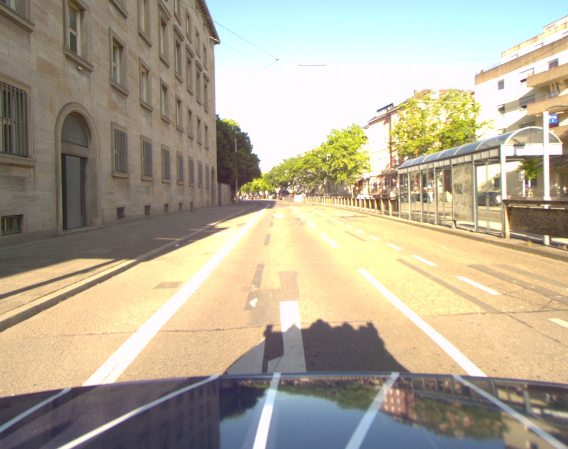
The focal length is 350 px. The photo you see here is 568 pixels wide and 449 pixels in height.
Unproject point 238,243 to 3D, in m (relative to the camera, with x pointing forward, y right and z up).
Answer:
(12.01, -1.57, -0.62)

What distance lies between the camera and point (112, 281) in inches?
282

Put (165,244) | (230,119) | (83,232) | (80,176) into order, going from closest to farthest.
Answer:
(165,244)
(83,232)
(80,176)
(230,119)

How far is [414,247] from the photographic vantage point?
32.3ft

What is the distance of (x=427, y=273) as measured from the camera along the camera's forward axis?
7.00 meters

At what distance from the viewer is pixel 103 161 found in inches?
568

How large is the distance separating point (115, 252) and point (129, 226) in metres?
7.34

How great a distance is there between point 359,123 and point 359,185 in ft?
47.5

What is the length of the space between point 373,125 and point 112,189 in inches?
2391

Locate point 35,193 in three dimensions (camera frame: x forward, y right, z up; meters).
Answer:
(10.48, -7.61, 0.94)

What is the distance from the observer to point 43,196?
10833 millimetres

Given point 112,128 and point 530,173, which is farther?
point 530,173

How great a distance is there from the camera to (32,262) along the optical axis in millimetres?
8314

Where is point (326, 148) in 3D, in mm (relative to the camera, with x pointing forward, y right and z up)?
(65693, 7903, 14598)

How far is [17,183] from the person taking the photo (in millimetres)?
9748

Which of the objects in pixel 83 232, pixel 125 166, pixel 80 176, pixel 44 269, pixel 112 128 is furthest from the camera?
pixel 125 166

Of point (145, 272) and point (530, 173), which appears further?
point (530, 173)

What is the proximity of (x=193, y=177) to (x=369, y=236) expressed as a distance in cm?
2018

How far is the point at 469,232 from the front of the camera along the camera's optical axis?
1150 cm

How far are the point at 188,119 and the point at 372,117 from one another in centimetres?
4956

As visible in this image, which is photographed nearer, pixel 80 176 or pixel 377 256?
pixel 377 256

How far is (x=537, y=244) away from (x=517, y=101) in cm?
3629

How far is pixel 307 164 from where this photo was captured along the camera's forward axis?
78681mm
